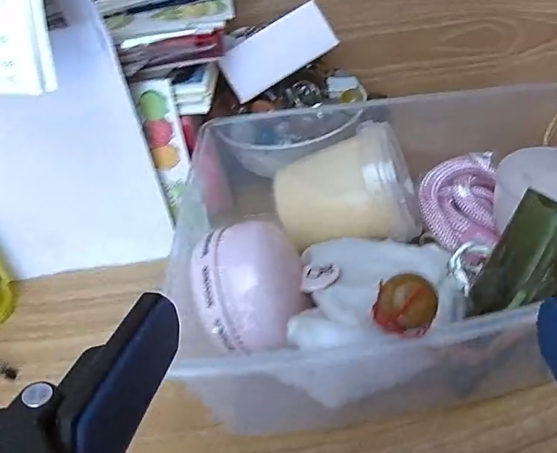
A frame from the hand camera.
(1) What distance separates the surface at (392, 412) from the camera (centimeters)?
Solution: 19.2 centimeters.
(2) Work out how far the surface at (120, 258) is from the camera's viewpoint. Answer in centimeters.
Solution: 29.6 centimeters.
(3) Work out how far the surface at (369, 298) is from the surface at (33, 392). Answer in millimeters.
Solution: 130 millimeters.
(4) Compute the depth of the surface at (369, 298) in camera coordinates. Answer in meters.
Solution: 0.176 meters.
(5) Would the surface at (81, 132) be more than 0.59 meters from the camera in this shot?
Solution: No.
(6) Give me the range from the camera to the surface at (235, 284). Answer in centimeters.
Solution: 18.3 centimeters.
